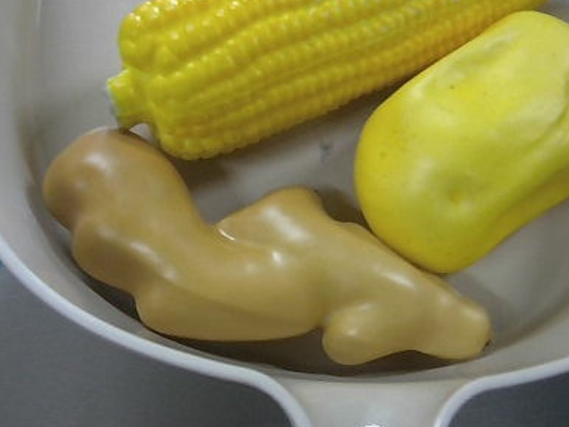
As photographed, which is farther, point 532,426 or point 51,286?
point 532,426

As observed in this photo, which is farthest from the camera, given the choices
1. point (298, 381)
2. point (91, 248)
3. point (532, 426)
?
point (532, 426)

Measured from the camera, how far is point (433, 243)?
198 mm

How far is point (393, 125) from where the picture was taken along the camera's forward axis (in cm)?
19.9

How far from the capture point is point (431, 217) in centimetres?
19.5

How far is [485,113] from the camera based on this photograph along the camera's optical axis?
19.2 centimetres

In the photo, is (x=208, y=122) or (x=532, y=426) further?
(x=532, y=426)

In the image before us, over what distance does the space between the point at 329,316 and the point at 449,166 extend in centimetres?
5.4

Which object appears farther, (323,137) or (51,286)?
(323,137)

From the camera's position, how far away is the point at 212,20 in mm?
193

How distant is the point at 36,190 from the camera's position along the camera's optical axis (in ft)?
0.696

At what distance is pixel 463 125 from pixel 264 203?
0.060 metres

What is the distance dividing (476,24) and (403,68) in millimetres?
25

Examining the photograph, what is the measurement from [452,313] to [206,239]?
73 mm

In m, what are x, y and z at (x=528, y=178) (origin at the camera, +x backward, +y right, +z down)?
(-0.193, 0.069, -0.010)

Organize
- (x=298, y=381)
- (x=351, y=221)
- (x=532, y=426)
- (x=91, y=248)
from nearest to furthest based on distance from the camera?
(x=298, y=381), (x=91, y=248), (x=351, y=221), (x=532, y=426)

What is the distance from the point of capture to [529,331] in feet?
0.687

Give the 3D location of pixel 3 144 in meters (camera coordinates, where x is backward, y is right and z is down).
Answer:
(-0.206, -0.082, -0.020)

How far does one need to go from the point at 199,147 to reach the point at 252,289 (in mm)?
49

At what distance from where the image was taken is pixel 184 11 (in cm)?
19.2

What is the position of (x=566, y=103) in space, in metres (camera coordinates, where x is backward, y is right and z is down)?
(-0.194, 0.081, -0.032)

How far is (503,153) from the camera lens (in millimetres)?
191

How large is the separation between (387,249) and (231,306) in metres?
0.049
